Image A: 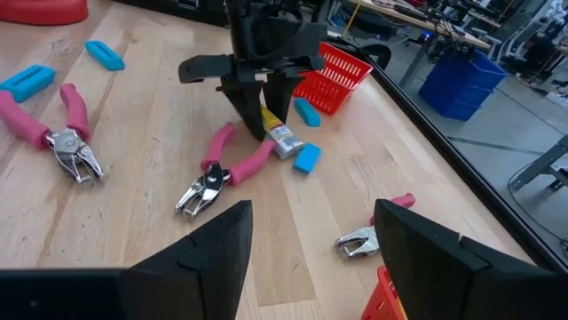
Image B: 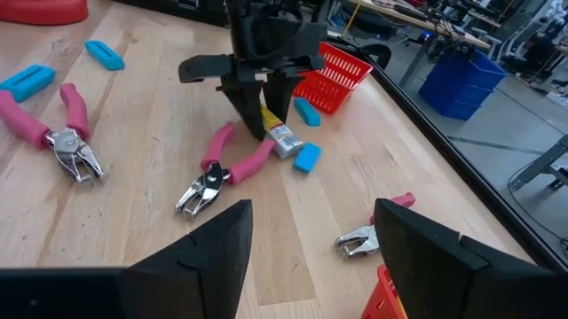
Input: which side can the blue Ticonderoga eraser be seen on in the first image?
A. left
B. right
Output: A.
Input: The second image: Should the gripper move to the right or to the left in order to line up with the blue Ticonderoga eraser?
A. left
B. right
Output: A.
